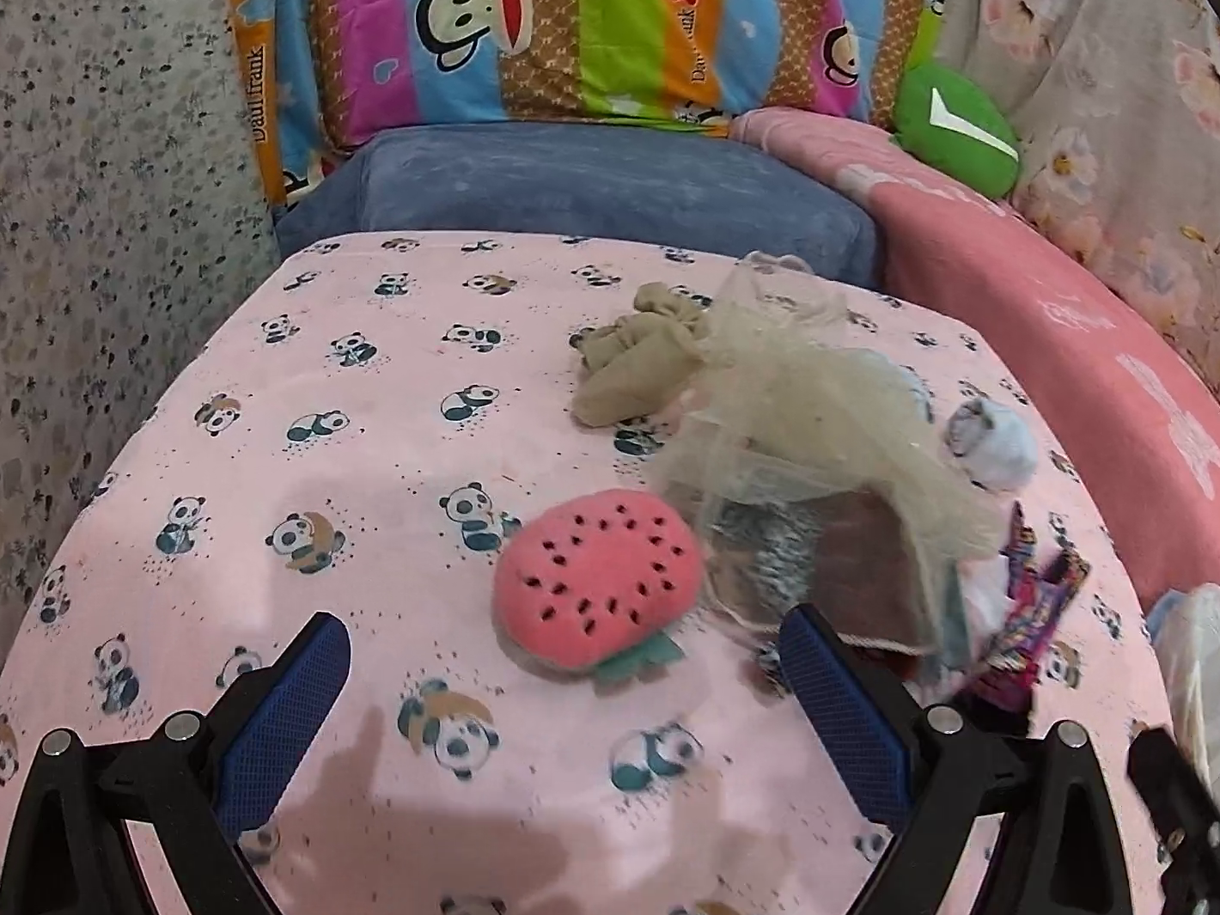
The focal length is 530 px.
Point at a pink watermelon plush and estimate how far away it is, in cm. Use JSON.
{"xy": [596, 576], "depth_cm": 16.6}
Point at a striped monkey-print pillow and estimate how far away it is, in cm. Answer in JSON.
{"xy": [558, 11], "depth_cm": 61.3}
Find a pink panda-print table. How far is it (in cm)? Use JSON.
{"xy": [386, 500], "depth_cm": 22.6}
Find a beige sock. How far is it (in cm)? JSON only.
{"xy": [635, 362], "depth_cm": 23.6}
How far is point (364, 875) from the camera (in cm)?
12.1
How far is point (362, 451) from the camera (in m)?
0.245
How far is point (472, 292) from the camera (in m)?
0.355
